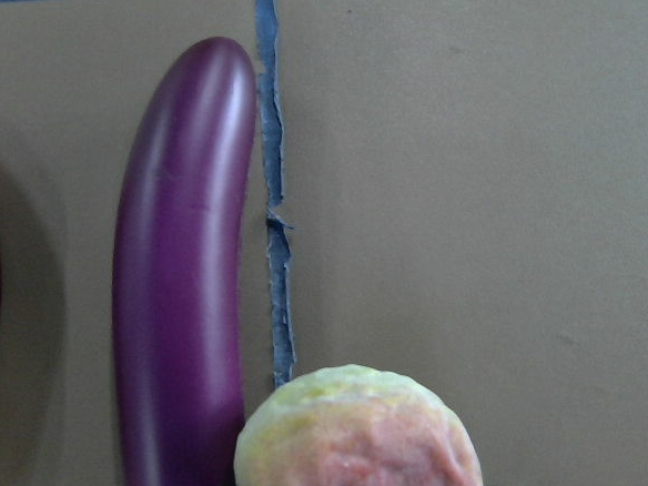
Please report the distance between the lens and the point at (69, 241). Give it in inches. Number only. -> 7.9
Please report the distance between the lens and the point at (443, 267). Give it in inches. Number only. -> 8.0
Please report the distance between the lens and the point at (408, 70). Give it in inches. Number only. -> 8.6
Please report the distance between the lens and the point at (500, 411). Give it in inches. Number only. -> 7.6
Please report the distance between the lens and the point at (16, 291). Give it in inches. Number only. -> 7.7
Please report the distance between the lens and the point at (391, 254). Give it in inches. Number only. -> 8.0
